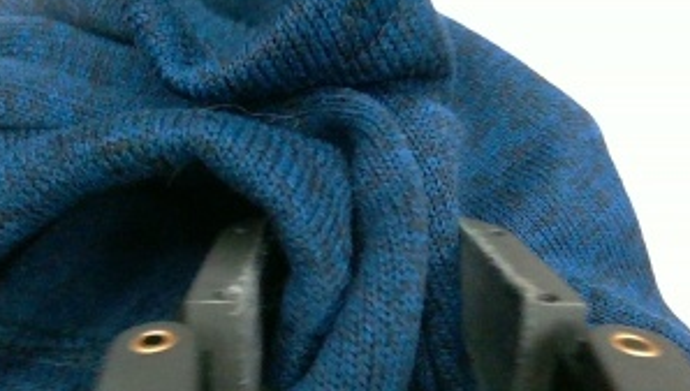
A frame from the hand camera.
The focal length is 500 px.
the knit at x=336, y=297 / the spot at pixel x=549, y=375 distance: 1.3 inches.
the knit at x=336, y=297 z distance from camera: 3.2 inches.
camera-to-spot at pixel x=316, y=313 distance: 3.1 inches.
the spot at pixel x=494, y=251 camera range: 3.3 inches.
